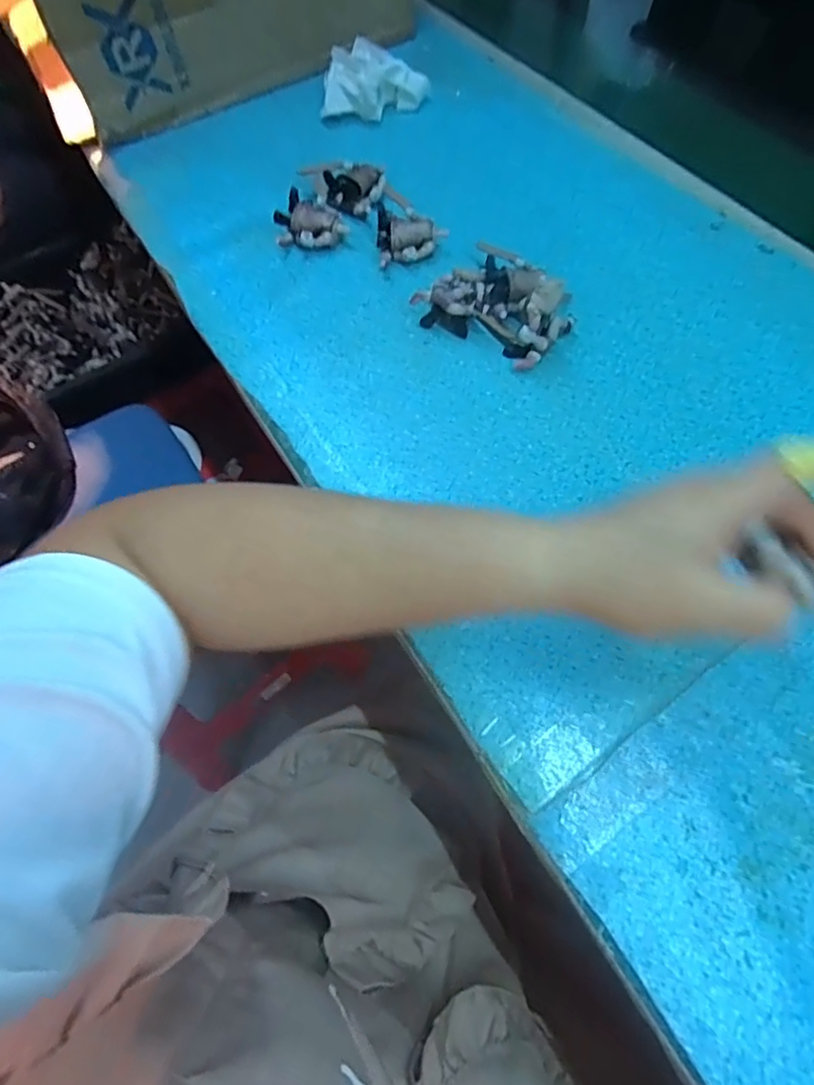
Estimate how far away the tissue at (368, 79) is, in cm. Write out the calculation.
Edges: (323, 86), (430, 86)
Actual span ≈ 10.7 cm
Span in pixels = 430 - 323 = 107 px
Focal length ≈ 580 px
Distance = focal length * actual span / span in pixels = 580 * 10.7 / 107 = 58.0 cm
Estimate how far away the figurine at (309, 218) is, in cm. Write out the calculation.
Edges: (275, 210), (336, 246)
Actual span ≈ 6.2 cm
Span in pixels = sqrt((336 - 275)^2 + (246 - 210)^2) = 71 px
Distance = focal length * actual span / span in pixels = 580 * 6.2 / 71 = 50.6 cm
